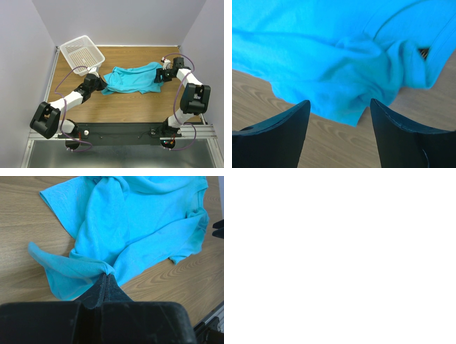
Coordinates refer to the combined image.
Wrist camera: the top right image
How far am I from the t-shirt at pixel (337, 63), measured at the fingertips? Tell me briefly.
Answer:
roughly 0.058 metres
